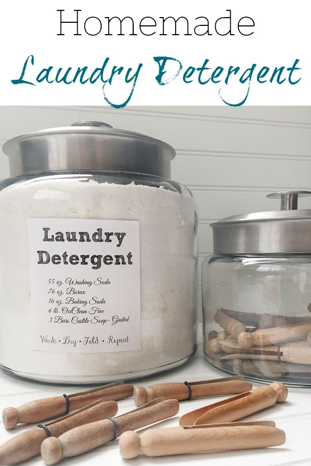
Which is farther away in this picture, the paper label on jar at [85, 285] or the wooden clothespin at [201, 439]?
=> The paper label on jar
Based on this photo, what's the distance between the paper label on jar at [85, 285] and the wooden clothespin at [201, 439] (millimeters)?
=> 183 millimeters
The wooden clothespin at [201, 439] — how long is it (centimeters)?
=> 12 centimeters
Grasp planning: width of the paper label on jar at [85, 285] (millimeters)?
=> 126 millimeters
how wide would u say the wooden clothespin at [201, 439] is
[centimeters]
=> 2 centimeters
